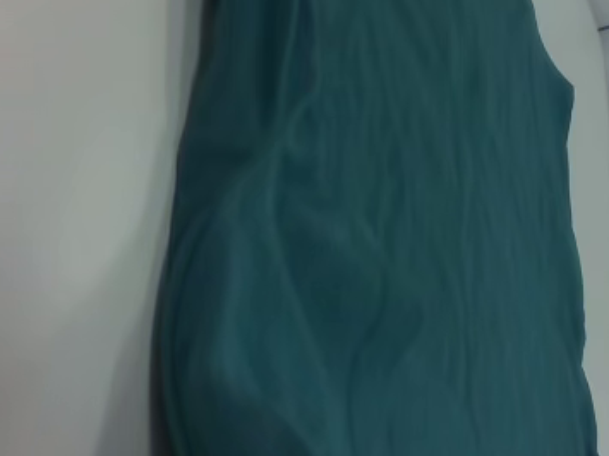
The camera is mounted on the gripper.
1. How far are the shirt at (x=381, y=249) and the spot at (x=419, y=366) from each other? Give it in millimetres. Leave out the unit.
49
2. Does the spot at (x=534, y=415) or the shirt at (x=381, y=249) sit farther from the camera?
spot at (x=534, y=415)
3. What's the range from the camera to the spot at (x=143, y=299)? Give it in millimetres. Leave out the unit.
242
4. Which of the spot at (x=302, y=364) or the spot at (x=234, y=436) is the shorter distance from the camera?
spot at (x=234, y=436)
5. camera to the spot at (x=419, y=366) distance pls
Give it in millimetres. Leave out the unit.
400
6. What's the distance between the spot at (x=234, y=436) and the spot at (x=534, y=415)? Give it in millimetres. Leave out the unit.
350
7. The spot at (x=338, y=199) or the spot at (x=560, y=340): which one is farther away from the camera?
spot at (x=560, y=340)
